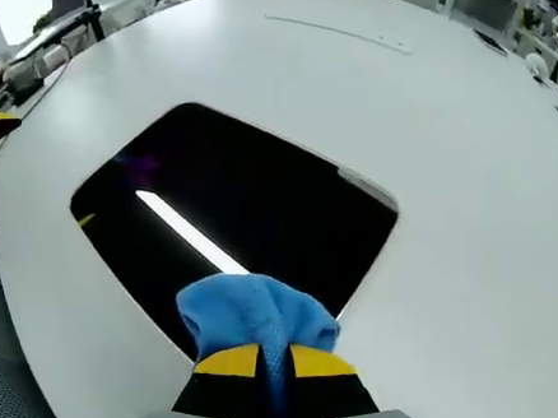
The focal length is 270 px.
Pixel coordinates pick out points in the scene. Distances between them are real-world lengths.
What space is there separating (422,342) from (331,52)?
35.6cm

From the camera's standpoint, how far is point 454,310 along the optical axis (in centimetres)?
13.6

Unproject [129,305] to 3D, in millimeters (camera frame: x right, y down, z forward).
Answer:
(-94, 60, 143)

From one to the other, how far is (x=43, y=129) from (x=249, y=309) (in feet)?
1.38

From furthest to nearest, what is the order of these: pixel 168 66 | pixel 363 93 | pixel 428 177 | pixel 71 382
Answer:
1. pixel 168 66
2. pixel 363 93
3. pixel 428 177
4. pixel 71 382

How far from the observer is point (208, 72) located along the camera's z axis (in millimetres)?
303

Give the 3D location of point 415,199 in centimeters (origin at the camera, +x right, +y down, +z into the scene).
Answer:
(10.2, -0.8, 18.3)

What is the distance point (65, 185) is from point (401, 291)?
30.3 cm

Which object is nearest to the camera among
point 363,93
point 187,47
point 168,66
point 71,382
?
point 71,382

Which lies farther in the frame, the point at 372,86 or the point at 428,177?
the point at 372,86

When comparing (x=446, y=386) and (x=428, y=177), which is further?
(x=428, y=177)

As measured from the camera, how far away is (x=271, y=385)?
8.8cm

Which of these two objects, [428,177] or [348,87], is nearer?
[428,177]

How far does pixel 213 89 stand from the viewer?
274 millimetres

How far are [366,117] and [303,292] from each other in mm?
177

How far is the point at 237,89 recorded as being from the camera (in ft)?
0.89

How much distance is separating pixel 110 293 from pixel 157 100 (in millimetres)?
225

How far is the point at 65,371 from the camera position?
0.11 metres

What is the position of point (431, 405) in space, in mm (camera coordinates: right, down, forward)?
(90, 109, 104)

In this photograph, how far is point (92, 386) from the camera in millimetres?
110

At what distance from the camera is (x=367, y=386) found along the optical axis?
116 mm

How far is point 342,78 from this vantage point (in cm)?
28.1

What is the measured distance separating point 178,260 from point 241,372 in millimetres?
95
